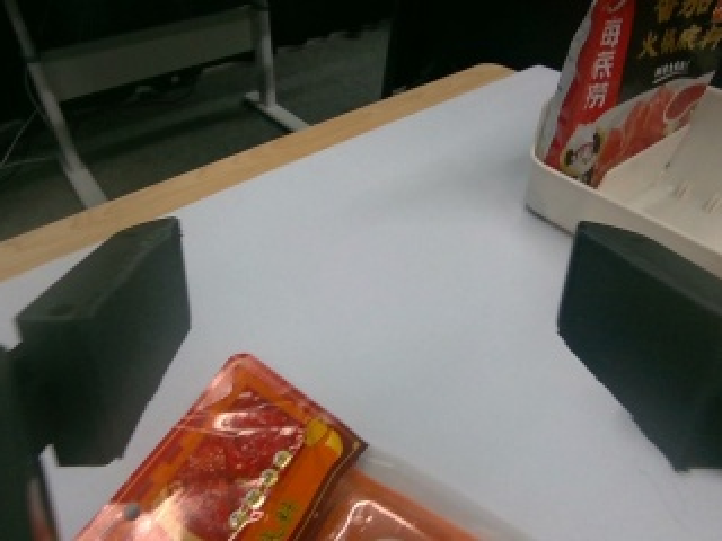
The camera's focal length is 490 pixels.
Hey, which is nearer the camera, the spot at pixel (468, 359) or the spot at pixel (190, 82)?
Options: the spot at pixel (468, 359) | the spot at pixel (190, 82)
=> the spot at pixel (468, 359)
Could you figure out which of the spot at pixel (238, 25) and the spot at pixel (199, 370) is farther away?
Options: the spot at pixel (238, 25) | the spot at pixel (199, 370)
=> the spot at pixel (238, 25)
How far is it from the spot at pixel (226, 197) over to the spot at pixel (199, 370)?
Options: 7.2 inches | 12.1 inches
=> 7.2 inches
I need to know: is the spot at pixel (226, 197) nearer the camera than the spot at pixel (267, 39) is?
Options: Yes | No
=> Yes
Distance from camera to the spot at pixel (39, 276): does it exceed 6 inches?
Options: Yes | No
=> Yes
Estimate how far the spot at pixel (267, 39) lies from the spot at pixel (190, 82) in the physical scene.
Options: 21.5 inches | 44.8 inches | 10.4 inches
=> 21.5 inches
